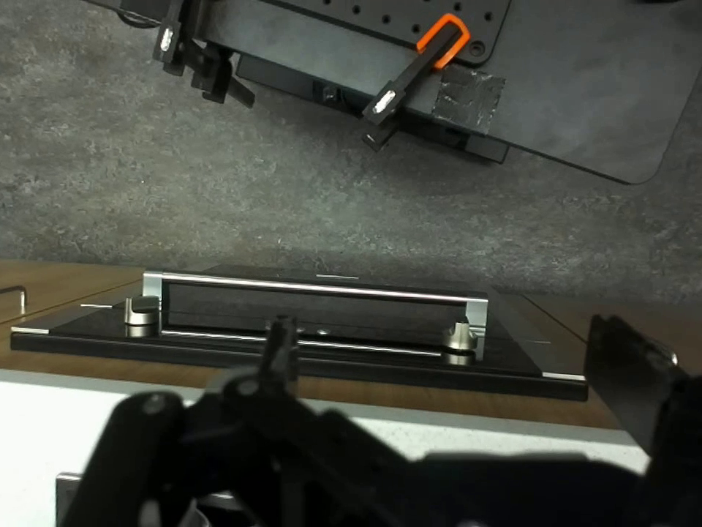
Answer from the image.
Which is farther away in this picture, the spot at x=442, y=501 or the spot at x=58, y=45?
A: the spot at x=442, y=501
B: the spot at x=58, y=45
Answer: B: the spot at x=58, y=45
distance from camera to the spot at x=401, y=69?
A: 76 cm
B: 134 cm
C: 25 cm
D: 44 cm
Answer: D: 44 cm
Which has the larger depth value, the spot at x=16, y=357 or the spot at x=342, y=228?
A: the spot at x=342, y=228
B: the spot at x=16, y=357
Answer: A: the spot at x=342, y=228
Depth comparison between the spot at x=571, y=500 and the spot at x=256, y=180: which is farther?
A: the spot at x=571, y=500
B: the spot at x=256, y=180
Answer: B: the spot at x=256, y=180
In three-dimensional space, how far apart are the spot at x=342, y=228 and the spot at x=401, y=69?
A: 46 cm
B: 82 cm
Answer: B: 82 cm
